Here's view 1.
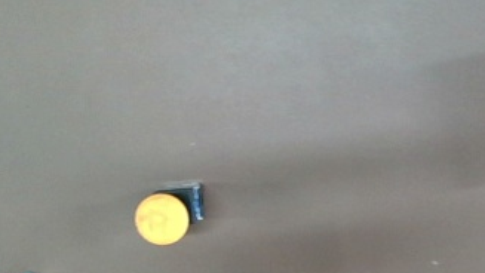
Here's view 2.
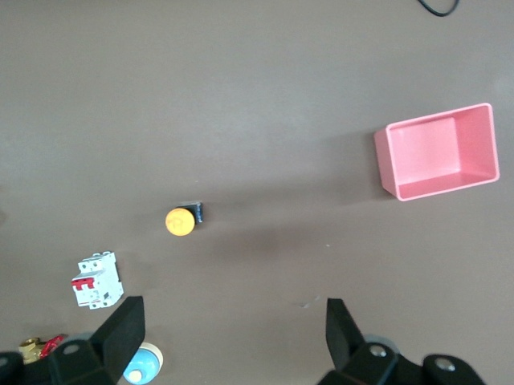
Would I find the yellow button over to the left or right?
Left.

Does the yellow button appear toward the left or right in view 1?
Left.

